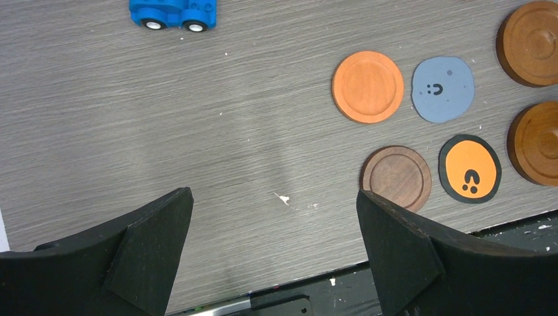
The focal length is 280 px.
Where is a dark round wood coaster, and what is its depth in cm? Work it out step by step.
Pixel: (396, 176)
Opposite edges: (367, 160), (430, 189)
Size in pixels = sqrt((430 - 367)^2 + (189 - 160)^2) = 69 px
Actual size: about 8.8 cm
Distance = focal length * actual size / size in pixels = 280 * 8.8 / 69 = 35.7 cm
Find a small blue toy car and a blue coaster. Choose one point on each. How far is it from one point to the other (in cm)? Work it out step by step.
Small blue toy car: at (157, 14), depth: about 31.1 cm
Blue coaster: at (442, 95), depth: about 35.8 cm
Difference in the image plane: about 35.1 cm
Depth difference = 35.8 - 31.1 = 4.7 cm
Straight-line distance = sqrt(difference in the image plane^2 + depth difference^2) = sqrt(35.1^2 + 4.7^2) = 35.4 cm
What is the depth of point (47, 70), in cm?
32.8
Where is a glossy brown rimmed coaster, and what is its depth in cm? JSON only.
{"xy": [528, 33], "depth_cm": 36.1}
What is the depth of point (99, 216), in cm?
33.0
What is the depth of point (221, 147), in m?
0.34
